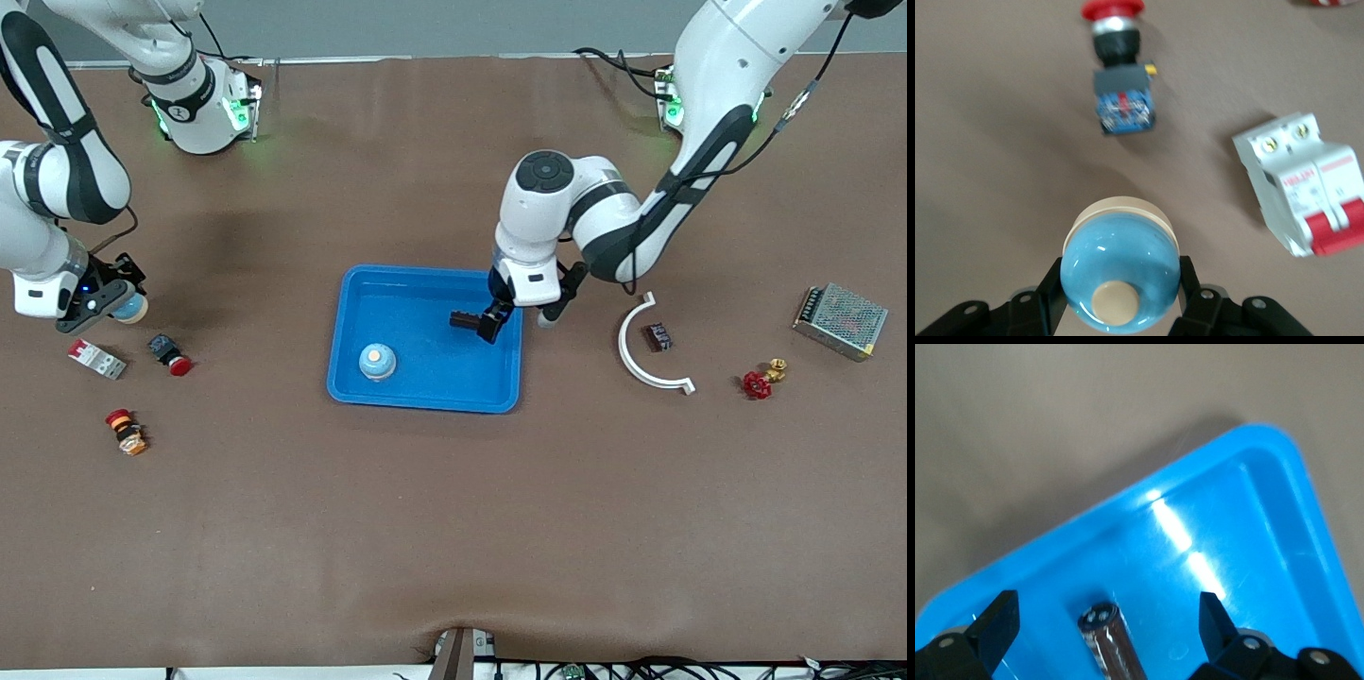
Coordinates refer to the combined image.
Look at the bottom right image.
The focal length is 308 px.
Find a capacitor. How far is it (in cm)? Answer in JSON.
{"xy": [1108, 639], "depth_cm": 19.0}
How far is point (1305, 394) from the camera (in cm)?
22.6
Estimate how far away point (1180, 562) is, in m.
0.222
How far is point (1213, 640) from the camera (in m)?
0.125
